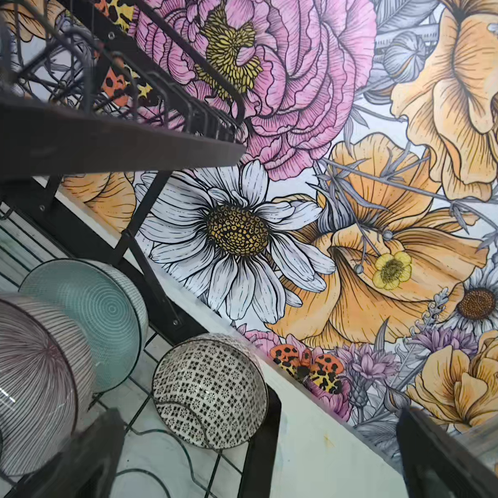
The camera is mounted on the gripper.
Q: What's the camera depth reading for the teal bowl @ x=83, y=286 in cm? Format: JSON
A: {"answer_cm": 24.6}
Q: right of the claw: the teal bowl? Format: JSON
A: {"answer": false}
